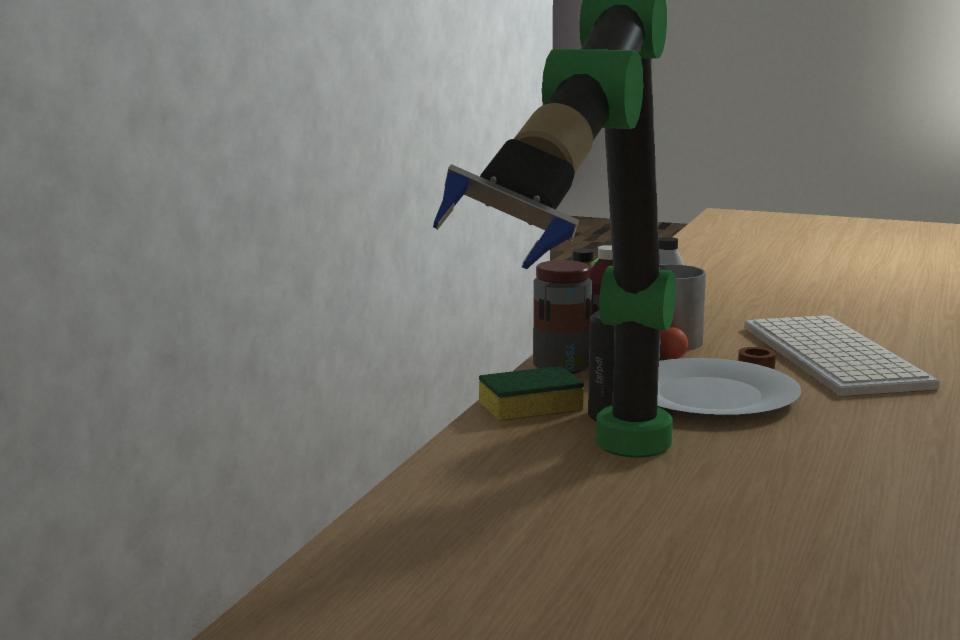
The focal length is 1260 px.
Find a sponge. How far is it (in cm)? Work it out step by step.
Location: (531, 393)
Edge pixels: (479, 399), (582, 387)
Size in pixels = √((582 − 479)² + (399 − 387)²) = 104 px
Real size ≈ 12.1 cm
Depth = focal length × real size ÷ size in pixels = 1260 × 12.1 ÷ 104 = 146.6 cm
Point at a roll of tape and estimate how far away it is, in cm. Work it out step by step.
Location: (758, 356)
Edge pixels: (738, 351), (775, 359)
Size in pixels = √((775 − 738)² + (359 − 351)²) = 38 px
Real size ≈ 4.8 cm
Depth = focal length × real size ÷ size in pixels = 1260 × 4.8 ÷ 38 = 159.2 cm
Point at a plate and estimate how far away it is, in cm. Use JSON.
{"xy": [723, 386], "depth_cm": 154.3}
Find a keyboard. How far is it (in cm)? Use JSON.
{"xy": [840, 356], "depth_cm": 161.7}
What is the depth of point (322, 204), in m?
1.849
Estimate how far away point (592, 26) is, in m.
1.144
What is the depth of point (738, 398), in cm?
150.0
